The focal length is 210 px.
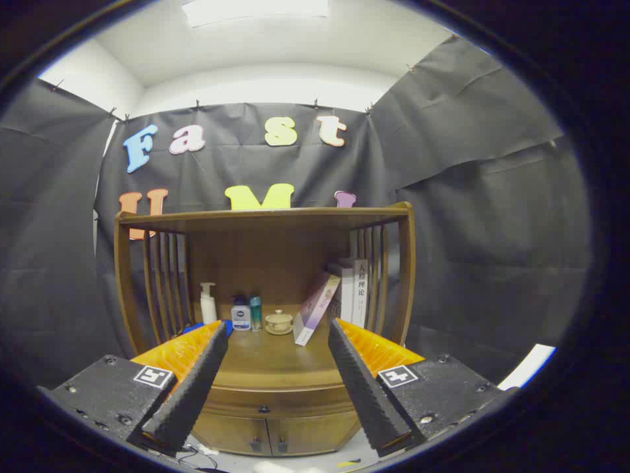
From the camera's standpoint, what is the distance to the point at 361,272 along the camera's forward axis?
522mm

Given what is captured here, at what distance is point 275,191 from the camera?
1071 mm

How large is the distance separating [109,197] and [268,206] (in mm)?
956

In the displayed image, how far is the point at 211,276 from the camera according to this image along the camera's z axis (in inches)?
24.11

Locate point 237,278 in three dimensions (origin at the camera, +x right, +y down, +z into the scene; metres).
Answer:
(-0.242, 0.153, 0.628)

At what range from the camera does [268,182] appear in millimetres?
1061

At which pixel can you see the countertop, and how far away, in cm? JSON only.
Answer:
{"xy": [275, 365], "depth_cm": 40.2}

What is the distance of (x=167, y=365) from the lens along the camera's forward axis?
6.4 cm

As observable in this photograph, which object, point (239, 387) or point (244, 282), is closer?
point (239, 387)

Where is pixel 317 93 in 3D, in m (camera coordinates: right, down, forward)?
(0.080, -1.202, 1.207)

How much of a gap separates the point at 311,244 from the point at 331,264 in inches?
3.97

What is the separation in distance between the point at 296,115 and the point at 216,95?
1.970 feet

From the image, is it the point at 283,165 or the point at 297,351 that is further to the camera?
the point at 283,165

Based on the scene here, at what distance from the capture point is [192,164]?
3.107ft

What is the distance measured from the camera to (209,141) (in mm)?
972

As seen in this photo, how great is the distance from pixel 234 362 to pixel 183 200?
3.001 ft

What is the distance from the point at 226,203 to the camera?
0.993 metres

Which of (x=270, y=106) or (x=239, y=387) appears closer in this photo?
(x=239, y=387)
